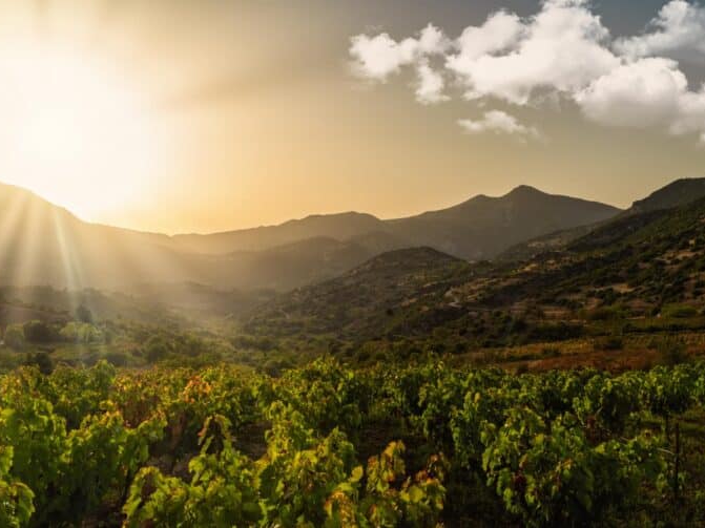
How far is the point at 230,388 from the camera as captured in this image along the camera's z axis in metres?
22.9

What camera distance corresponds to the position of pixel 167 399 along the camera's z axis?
16255mm

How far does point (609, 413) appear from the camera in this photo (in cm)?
1731

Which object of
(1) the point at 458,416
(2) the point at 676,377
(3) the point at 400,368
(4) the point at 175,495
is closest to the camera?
(4) the point at 175,495

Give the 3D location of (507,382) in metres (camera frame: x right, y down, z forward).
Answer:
(7.49, 5.72, 21.60)

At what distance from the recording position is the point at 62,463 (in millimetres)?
9470

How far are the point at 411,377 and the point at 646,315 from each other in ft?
237

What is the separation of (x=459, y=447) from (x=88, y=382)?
17.3 m

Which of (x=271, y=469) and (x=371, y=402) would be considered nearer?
(x=271, y=469)

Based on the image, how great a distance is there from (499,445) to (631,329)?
69.1 meters

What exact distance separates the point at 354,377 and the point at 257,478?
14271 mm

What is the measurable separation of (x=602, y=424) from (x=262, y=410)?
14091 mm

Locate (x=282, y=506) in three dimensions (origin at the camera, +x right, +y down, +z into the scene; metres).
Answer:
(-1.03, 3.59, 6.76)

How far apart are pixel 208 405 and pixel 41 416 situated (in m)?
6.74

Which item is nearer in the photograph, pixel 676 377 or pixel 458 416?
pixel 458 416

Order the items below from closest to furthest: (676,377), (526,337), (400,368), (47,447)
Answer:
(47,447)
(676,377)
(400,368)
(526,337)

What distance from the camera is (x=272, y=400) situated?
20521 mm

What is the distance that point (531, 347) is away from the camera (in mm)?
66220

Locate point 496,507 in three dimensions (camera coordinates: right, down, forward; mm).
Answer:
(4032, 6816, 12569)

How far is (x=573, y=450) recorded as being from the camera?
931cm

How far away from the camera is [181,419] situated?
1538 centimetres

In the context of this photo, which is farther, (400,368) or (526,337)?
(526,337)

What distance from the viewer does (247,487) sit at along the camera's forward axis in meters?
6.87
